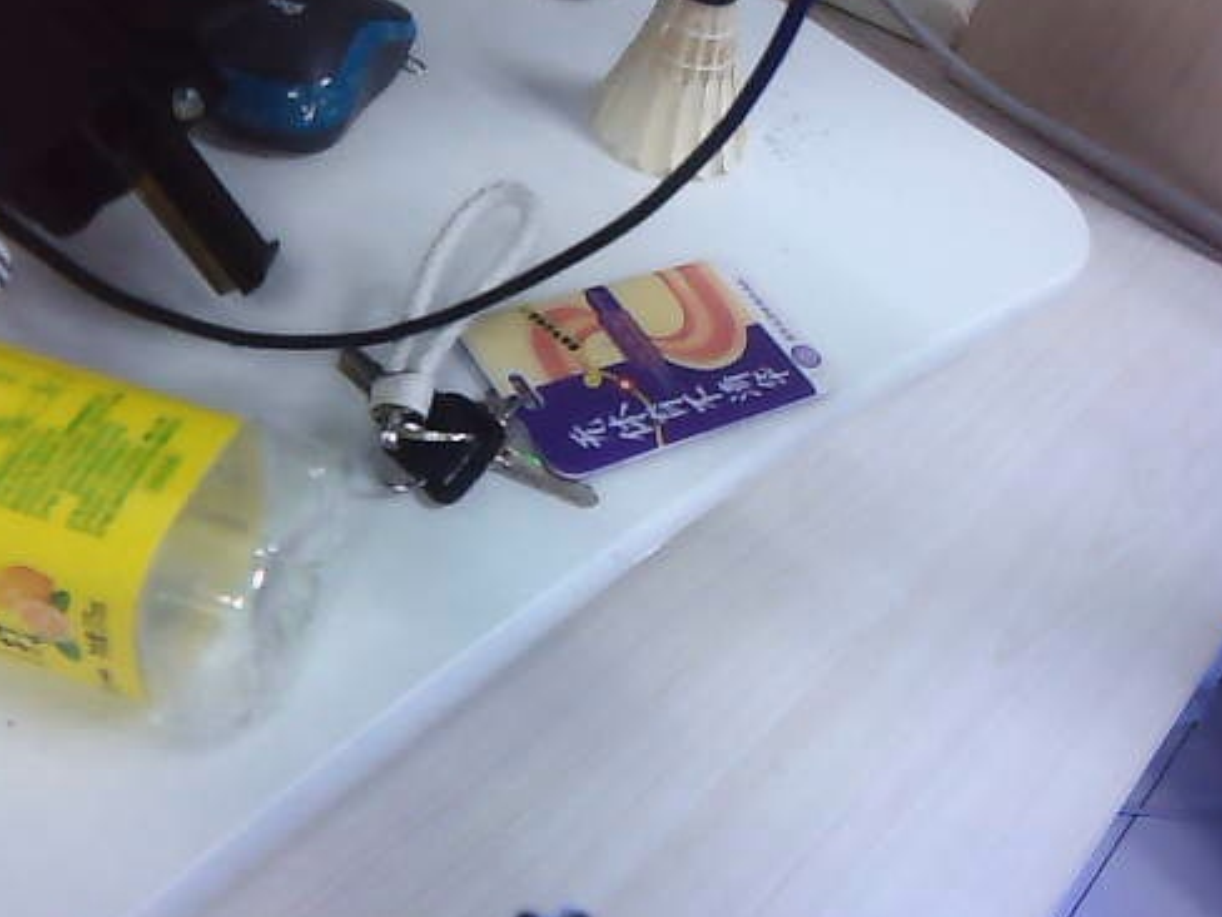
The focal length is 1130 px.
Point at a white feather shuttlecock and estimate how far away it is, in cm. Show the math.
Pixel: (674, 81)
Edge pixels: (647, 21), (738, 69)
Apparent span = sqrt((738 - 647)^2 + (69 - 21)^2) = 103 px
True span: about 3.6 cm
Depth = focal length * true span / apparent span = 1130 * 3.6 / 103 = 39.5 cm
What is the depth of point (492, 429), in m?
0.307
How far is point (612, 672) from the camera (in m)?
0.353
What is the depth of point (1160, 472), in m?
0.478
